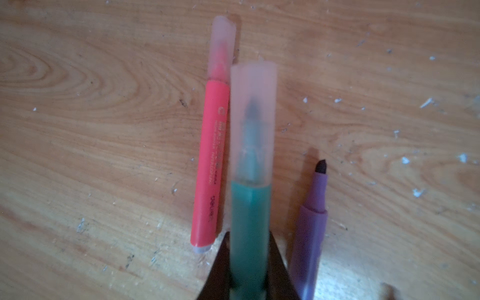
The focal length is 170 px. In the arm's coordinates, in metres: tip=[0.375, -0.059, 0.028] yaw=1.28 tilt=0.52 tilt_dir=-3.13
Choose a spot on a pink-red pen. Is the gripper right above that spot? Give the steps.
Pink-red pen: pixel (210, 160)
Where the gripper would land: (246, 227)
Offset right in the image ≈ -0.021 m
Offset up in the image ≈ 0.042 m
Image right, in the arm's axes = (cos(yaw), sin(yaw)) = (cos(1.28), sin(1.28)) = (0.287, 0.958)
Image up, in the arm's axes = (-sin(yaw), cos(yaw)) = (-0.958, 0.287)
Move = offset right × image right + offset up × image up = -0.021 × (0.287, 0.958) + 0.042 × (-0.958, 0.287) = (-0.046, -0.008) m
Target = tip + move = (0.375, -0.059) + (-0.046, -0.008) = (0.329, -0.067) m
Distance to move = √((-0.046)² + (-0.008)²) = 0.047 m
Lined up (within 0.02 m)? 0.047 ≥ 0.02, so no
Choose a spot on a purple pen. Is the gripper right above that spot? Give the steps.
Purple pen: pixel (309, 247)
Where the gripper would land: (246, 227)
Offset right in the image ≈ 0.036 m
Offset up in the image ≈ -0.003 m
Image right, in the arm's axes = (cos(yaw), sin(yaw)) = (cos(1.28), sin(1.28)) = (0.287, 0.958)
Image up, in the arm's axes = (-sin(yaw), cos(yaw)) = (-0.958, 0.287)
Move = offset right × image right + offset up × image up = 0.036 × (0.287, 0.958) + (-0.003) × (-0.958, 0.287) = (0.013, 0.034) m
Target = tip + move = (0.375, -0.059) + (0.013, 0.034) = (0.388, -0.025) m
Distance to move = √(0.013² + 0.034²) = 0.036 m
Lined up (within 0.02 m)? 0.036 ≥ 0.02, so no
